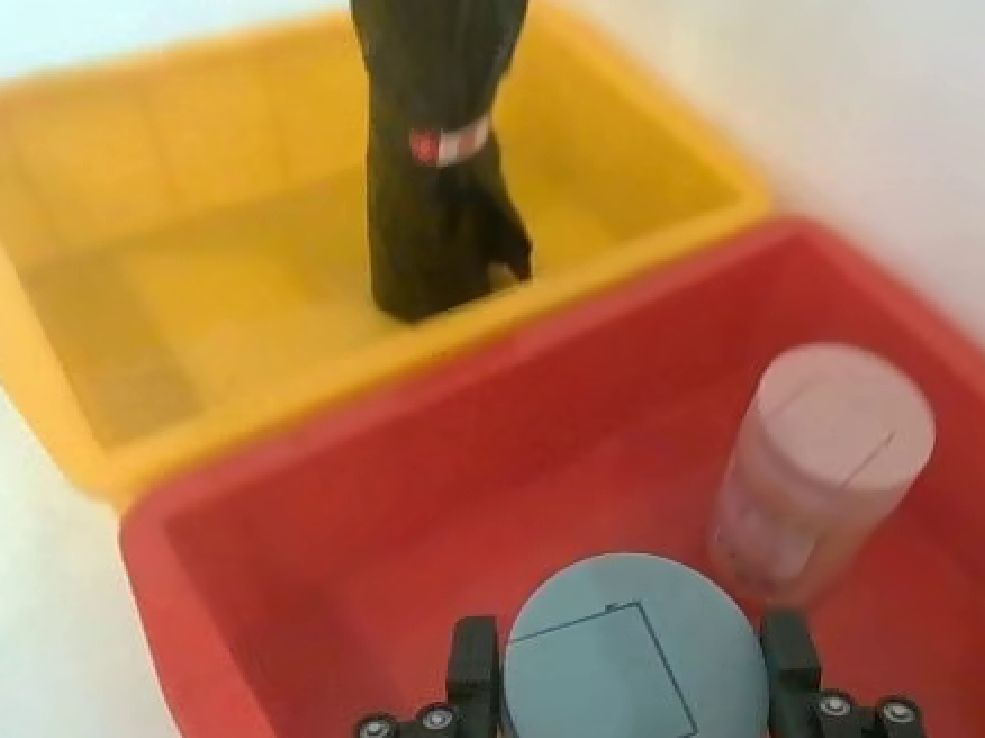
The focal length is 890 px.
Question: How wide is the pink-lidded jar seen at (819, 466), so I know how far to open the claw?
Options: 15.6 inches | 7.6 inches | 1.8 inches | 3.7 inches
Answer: 1.8 inches

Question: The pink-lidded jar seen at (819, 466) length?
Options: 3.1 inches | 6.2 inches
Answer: 3.1 inches

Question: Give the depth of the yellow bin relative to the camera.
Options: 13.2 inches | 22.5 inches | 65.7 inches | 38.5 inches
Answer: 13.2 inches

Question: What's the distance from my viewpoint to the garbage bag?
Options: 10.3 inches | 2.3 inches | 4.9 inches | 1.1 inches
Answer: 10.3 inches

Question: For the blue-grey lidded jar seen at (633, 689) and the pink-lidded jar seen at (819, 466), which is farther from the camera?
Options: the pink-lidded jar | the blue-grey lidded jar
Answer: the pink-lidded jar

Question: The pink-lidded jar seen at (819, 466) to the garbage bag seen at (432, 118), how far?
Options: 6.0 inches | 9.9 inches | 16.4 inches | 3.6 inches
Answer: 6.0 inches

